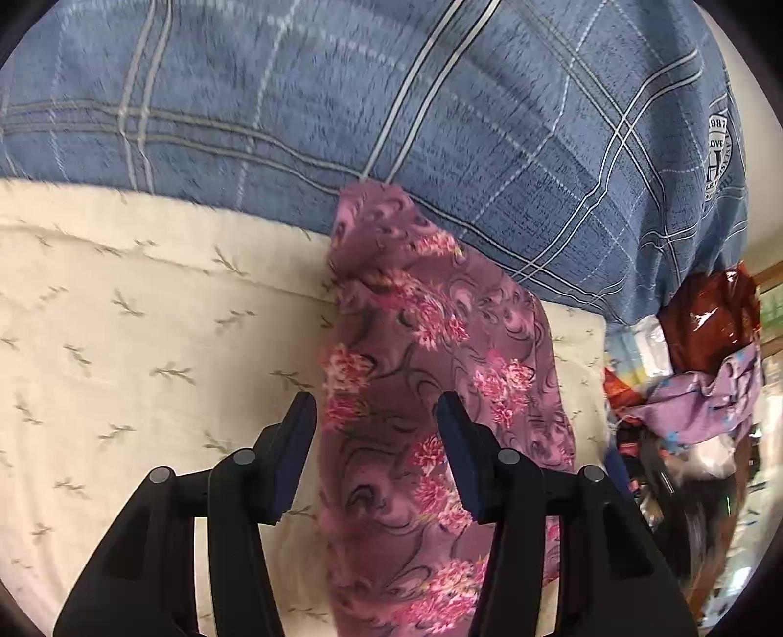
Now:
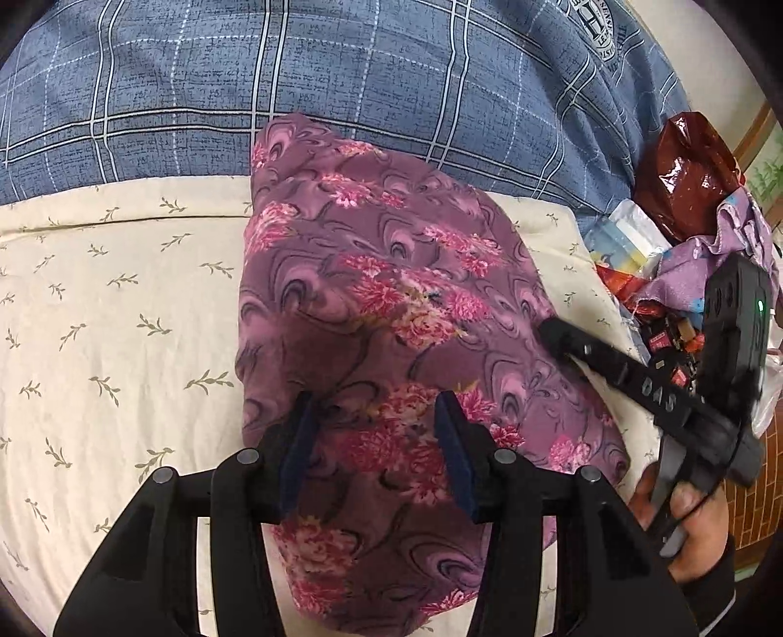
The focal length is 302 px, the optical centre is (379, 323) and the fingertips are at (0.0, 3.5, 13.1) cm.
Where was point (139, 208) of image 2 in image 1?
[184, 255]
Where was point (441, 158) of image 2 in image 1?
[528, 274]
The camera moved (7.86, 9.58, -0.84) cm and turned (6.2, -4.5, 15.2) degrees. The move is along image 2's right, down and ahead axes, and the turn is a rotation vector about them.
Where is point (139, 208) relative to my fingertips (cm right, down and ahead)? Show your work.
Match in image 1: (184, 255)
Lens distortion: too large to triangulate
Depth ≈ 18.4 cm
Right of the camera ≈ -20.7 cm
Down from the camera ≈ -9.8 cm
Offset = (right, down, depth) - fingertips = (-20.7, -9.8, 18.4) - (0.0, 3.5, 13.1) = (-20.7, -13.3, 5.3) cm
Between the fingers? no
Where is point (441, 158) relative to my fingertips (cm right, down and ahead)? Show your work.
Match in image 1: (528, 274)
Lens distortion: too large to triangulate
Depth ≈ 23.6 cm
Right of the camera ≈ 5.5 cm
Down from the camera ≈ -14.7 cm
Offset = (right, down, depth) - fingertips = (5.5, -14.7, 23.6) - (0.0, 3.5, 13.1) = (5.5, -18.2, 10.5) cm
Between the fingers? no
